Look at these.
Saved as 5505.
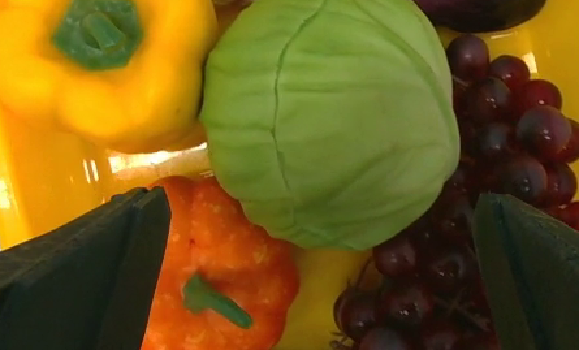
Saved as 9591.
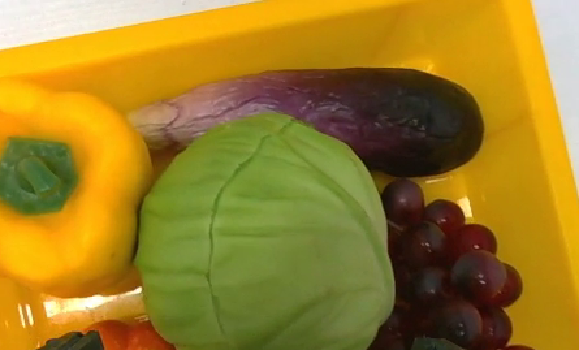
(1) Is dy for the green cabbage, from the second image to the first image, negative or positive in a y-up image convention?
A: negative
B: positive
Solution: B
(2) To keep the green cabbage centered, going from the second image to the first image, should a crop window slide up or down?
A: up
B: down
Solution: A
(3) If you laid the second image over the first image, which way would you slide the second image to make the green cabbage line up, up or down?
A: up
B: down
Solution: A
